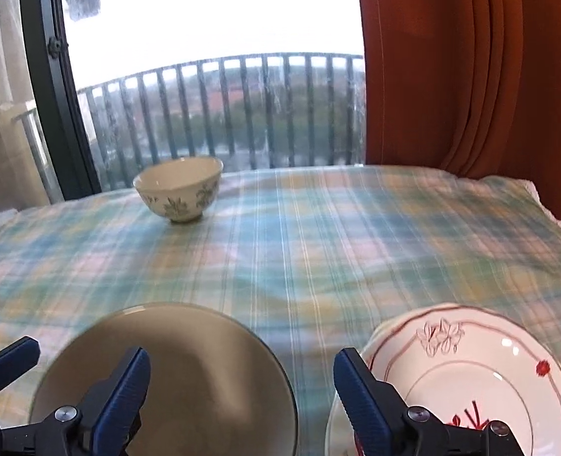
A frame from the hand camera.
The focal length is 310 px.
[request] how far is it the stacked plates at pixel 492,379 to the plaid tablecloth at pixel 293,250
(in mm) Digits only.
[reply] 244
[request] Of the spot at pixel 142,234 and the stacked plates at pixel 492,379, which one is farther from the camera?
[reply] spot at pixel 142,234
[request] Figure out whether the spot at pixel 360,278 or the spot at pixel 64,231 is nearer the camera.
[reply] spot at pixel 360,278
